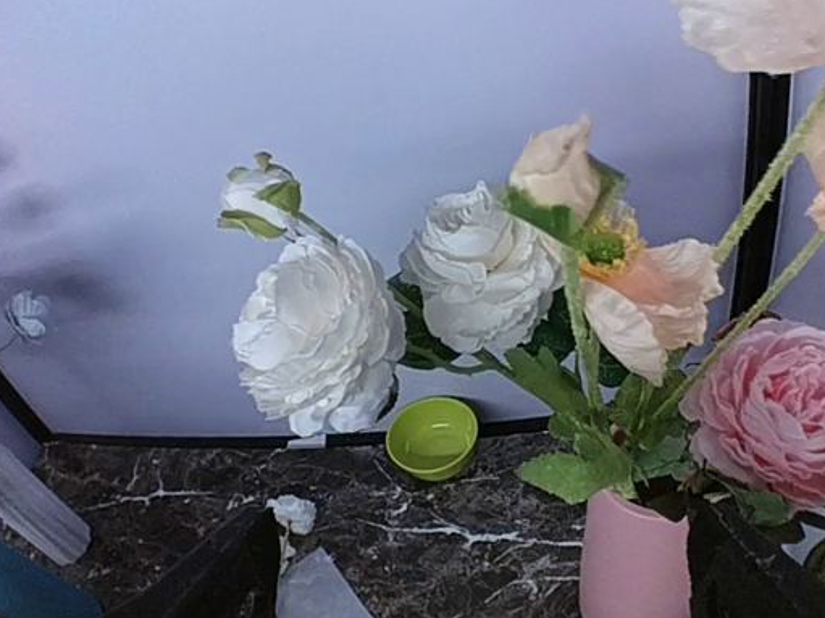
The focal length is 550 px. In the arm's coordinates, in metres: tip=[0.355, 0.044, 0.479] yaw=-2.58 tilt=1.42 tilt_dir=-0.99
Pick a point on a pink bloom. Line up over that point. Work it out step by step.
Pink bloom: at (782, 405)
Going straight down, the gripper lands: below the picture
Gap right in the picture ≈ 0.092 m
Gap up in the picture ≈ 0.058 m
Picture right, in the arm's axes = (cos(yaw), sin(yaw)) = (cos(-2.58), sin(-2.58)) = (-0.846, -0.533)
Picture up, in the arm's axes = (-sin(yaw), cos(yaw)) = (0.533, -0.846)
Move = gap right * picture right + gap up * picture up = 0.092 * (-0.846, -0.533) + 0.058 * (0.533, -0.846) = (-0.047, -0.098) m
Target = tip + move = (0.355, 0.044) + (-0.047, -0.098) = (0.308, -0.054) m
Length of the move = sqrt((-0.047)^2 + (-0.098)^2) = 0.109 m
Lined up to begin with (within 0.02 m)? 0.109 >= 0.02, so no
